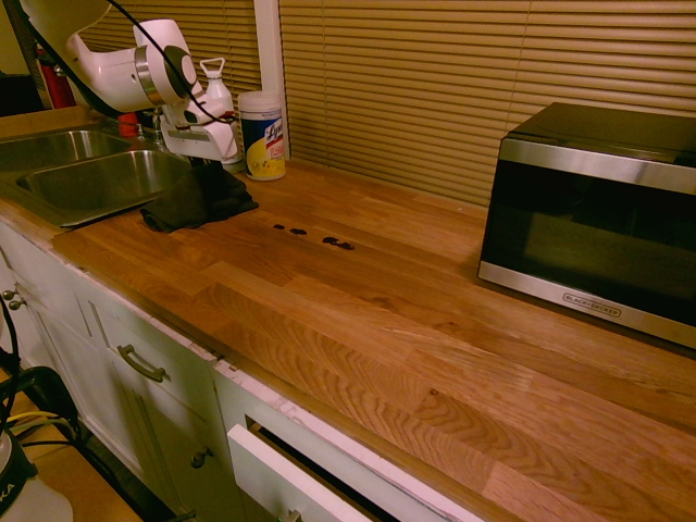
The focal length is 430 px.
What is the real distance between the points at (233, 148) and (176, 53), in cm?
19.1
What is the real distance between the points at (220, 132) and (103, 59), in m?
0.211
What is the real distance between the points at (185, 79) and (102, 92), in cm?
13.0
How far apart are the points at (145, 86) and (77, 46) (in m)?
0.103
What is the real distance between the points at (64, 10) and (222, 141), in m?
0.337
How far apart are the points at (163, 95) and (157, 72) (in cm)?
3.7
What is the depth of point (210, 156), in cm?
85.9
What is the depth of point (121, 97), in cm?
70.4
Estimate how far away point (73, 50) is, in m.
0.606
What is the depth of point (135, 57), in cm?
69.0
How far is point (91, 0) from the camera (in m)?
0.500
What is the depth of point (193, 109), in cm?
80.0
